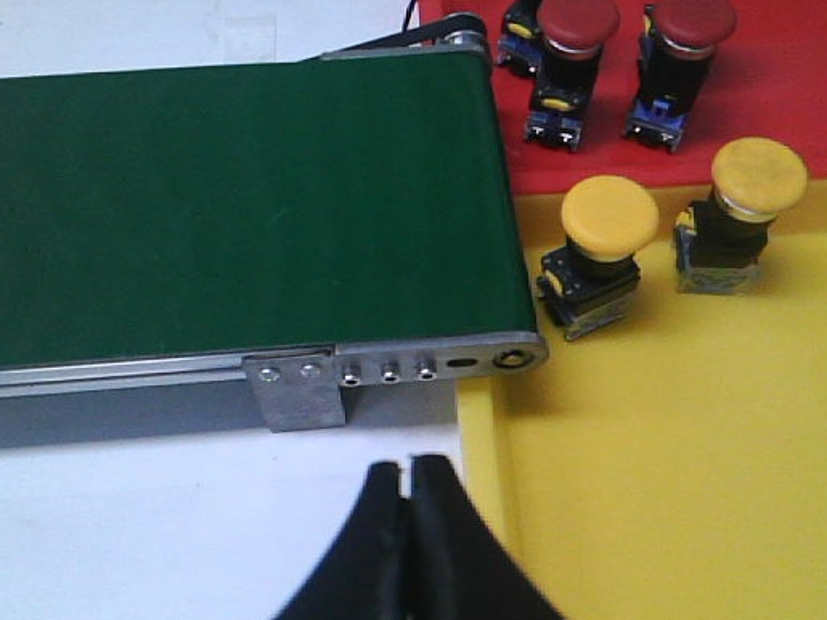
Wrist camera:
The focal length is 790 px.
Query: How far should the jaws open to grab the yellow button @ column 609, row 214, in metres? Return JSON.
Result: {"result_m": 0.036}
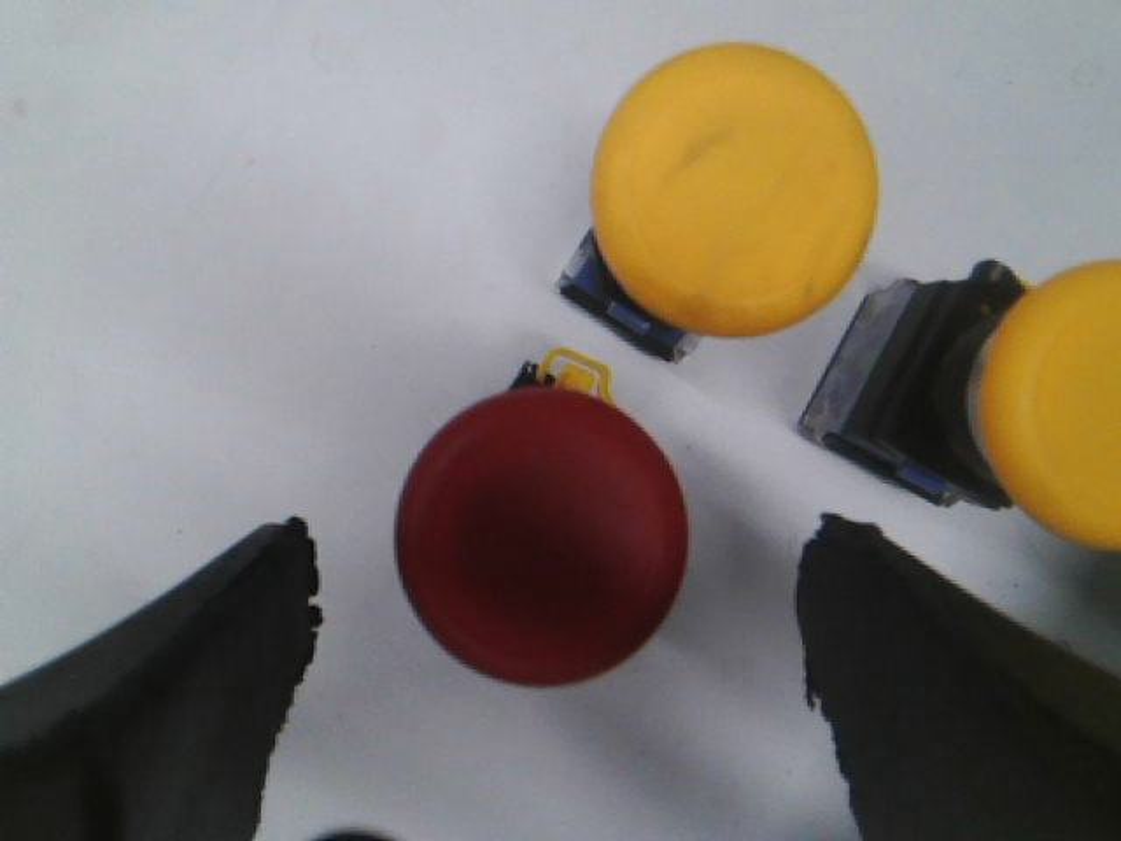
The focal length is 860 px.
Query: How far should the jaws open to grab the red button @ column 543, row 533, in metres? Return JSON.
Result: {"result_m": 0.038}
